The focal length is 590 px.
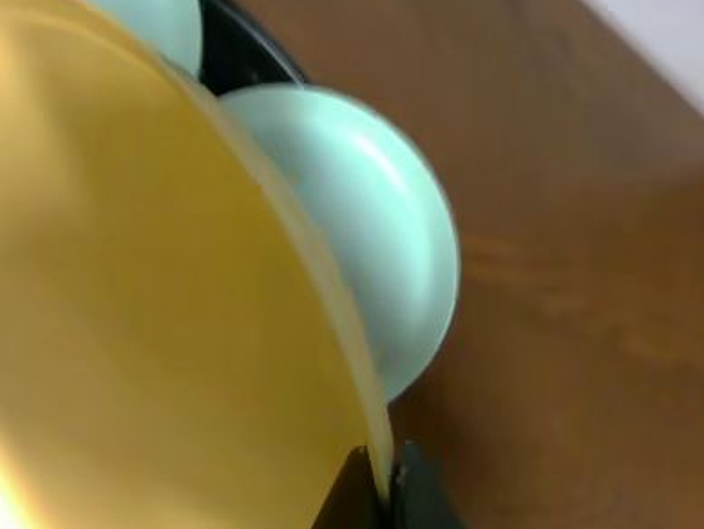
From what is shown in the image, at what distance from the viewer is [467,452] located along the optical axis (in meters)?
0.396

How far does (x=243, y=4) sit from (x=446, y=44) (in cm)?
17.2

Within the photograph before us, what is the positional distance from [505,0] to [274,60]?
0.894ft

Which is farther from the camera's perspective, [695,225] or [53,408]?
[695,225]

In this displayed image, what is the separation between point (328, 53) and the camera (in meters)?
0.399

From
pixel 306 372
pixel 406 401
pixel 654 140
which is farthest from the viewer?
pixel 654 140

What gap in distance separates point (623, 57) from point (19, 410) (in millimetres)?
658

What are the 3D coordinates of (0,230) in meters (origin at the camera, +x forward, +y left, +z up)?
(0.108, 0.063, 0.006)

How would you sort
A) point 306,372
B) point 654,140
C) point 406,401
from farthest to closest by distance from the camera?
1. point 654,140
2. point 406,401
3. point 306,372

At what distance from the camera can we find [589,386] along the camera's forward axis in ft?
1.569

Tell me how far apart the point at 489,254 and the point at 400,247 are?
0.108 m

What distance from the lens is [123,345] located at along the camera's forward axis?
0.107 m

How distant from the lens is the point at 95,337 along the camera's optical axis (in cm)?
10.8

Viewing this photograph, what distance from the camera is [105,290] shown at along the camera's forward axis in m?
0.105

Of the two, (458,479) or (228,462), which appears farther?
(458,479)

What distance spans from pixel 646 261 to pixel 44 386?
0.568m

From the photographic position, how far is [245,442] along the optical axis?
0.347ft

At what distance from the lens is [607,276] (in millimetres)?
523

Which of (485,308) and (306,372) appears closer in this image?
(306,372)

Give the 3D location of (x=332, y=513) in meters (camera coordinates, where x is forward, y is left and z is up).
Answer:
(0.070, 0.002, -0.030)

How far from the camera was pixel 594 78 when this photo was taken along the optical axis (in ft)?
1.888

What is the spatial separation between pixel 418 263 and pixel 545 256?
16.6cm

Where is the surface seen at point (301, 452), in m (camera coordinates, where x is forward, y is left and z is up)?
(0.103, 0.009, -0.033)
